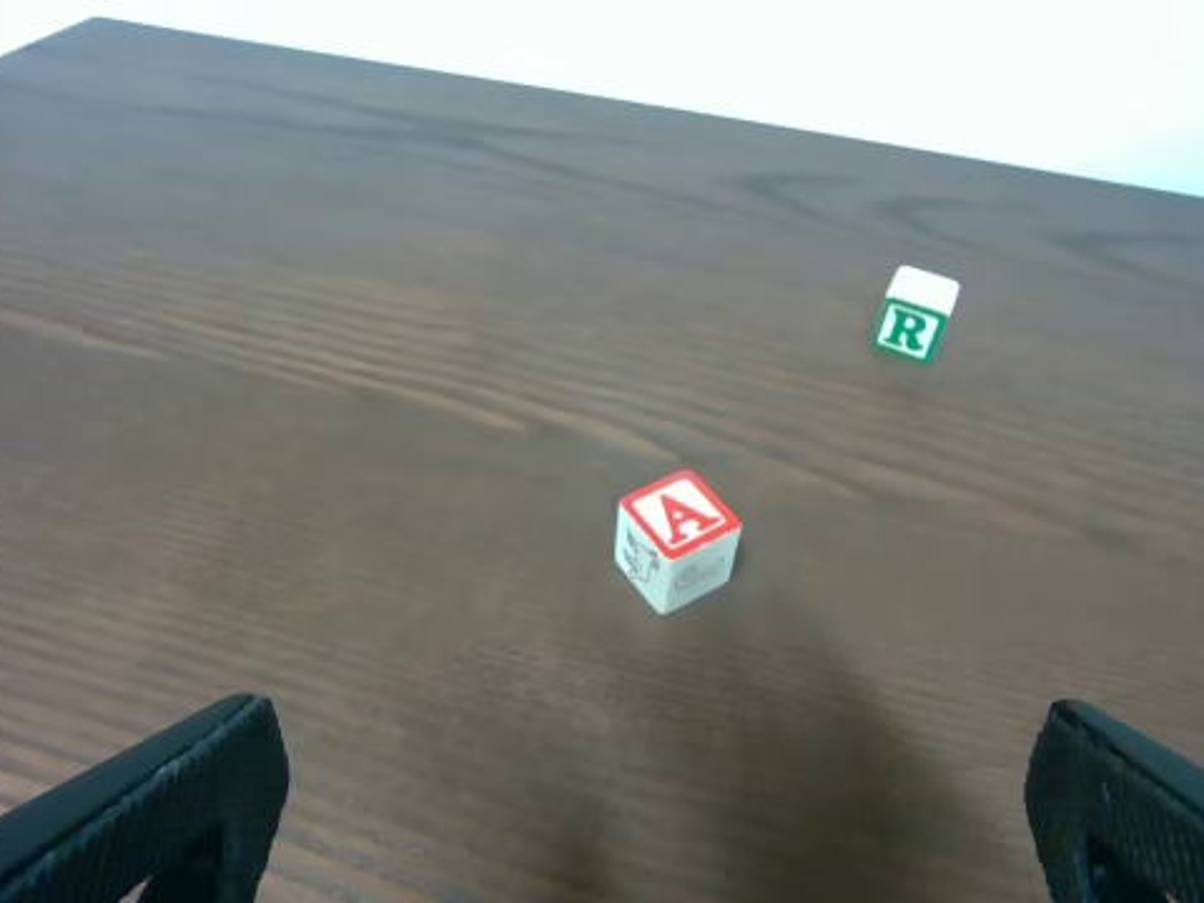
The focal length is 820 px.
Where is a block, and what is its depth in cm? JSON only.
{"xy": [681, 525], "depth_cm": 26.2}
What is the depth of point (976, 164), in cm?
55.7
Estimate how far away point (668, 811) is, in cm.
22.6
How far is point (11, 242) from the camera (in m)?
0.398
